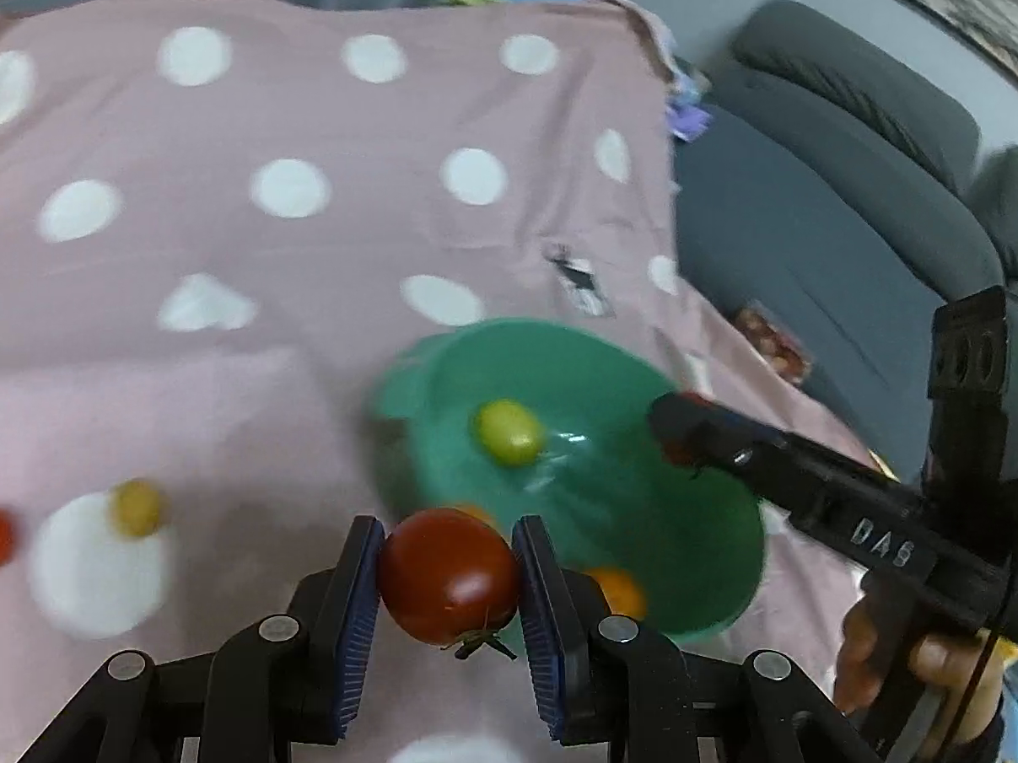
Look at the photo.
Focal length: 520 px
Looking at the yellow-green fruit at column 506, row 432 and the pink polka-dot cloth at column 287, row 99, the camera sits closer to the yellow-green fruit.
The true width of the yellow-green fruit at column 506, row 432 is 46 mm.
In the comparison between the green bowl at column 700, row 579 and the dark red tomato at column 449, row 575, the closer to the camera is the dark red tomato.
